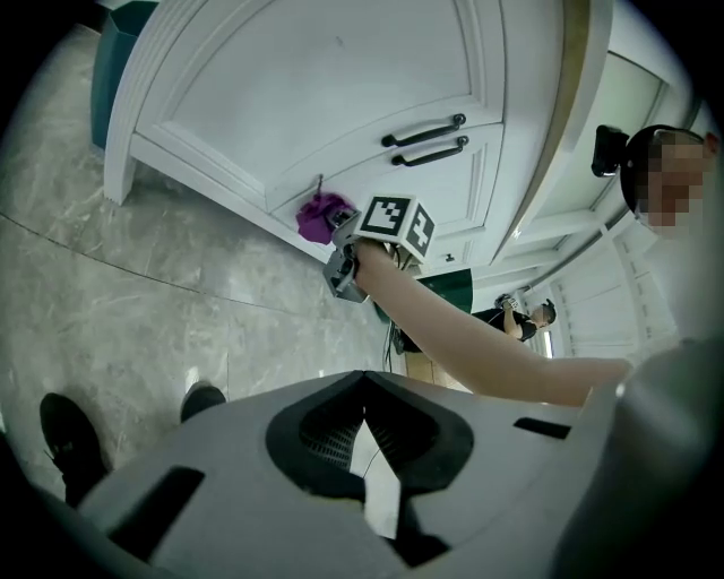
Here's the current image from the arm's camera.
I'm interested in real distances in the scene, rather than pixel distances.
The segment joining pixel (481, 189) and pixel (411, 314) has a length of 31 centimetres.
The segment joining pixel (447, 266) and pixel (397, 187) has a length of 45 centimetres.
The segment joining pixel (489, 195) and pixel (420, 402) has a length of 42 centimetres.
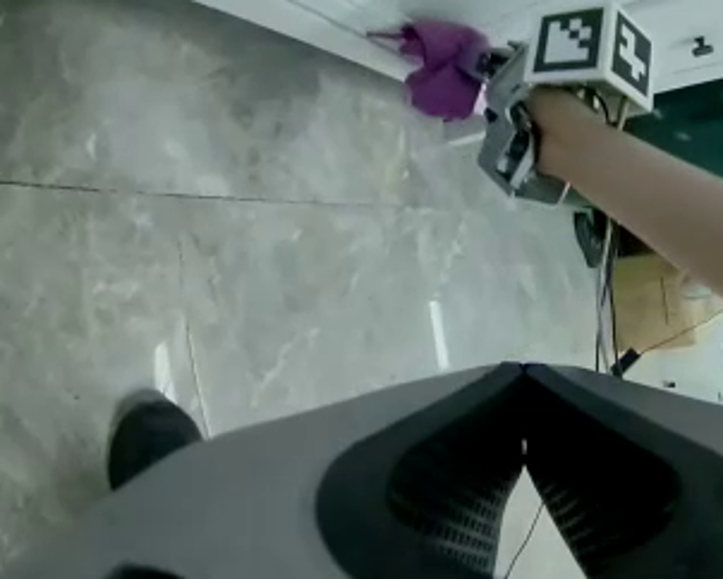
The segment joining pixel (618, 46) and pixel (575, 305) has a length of 131 centimetres.
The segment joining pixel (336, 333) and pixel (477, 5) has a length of 48 centimetres.
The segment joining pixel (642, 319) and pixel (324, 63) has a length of 194 centimetres.
